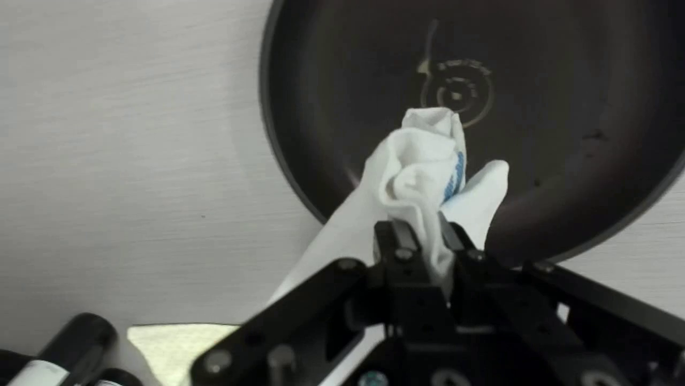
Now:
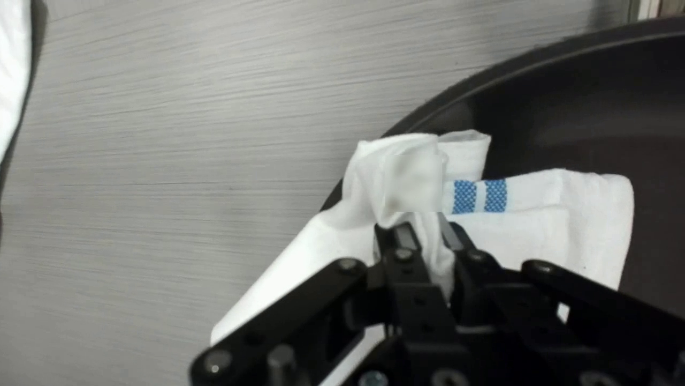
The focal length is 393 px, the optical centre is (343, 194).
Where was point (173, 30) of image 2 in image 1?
out of view
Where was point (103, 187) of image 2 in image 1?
[70, 54]
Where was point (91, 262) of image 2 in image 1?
[75, 128]
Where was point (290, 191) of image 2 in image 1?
[244, 23]
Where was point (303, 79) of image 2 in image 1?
out of view
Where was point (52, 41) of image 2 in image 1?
out of view
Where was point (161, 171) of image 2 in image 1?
[125, 28]
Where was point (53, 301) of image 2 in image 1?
[45, 174]
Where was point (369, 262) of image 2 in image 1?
moved
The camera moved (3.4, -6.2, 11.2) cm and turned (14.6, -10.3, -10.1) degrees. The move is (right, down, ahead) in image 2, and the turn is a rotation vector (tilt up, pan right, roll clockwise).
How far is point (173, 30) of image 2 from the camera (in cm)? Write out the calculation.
Match in image 1: out of view, so can't triangulate
Depth by eye: about 27.6 cm
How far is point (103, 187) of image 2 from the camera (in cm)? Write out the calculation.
Match in image 1: (70, 54)
Lens distortion: small
Without the rotation = (70, 54) rotated by (-14.6, 10.3, 10.1) degrees = (192, 134)
Parallax in x = 192 - 103 = 89 px
Pixels from centre = 192 - 343 = -151 px
Depth = (focal length * move right - pixels from centre * move ahead) / parallax = (393 * 3.4 - (-151) * 11.2) / 89 = (1336.2 - (-1691.2)) / 89 = 3027.4 / 89 = 34.0 cm
